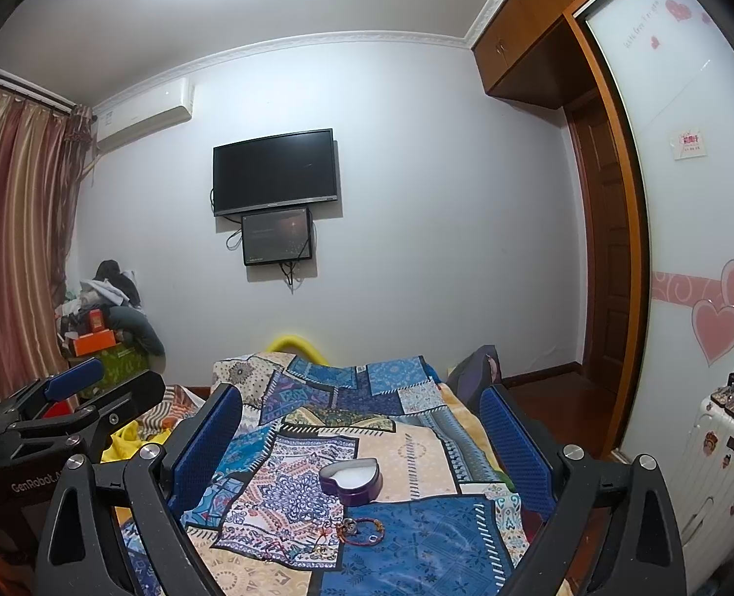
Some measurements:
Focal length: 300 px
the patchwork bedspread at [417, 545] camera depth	27.3 centimeters
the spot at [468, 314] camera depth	179.8 centimeters
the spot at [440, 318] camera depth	178.4 centimeters
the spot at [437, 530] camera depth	29.2 centimeters
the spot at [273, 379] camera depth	87.8 centimeters
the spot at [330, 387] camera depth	99.3 centimeters
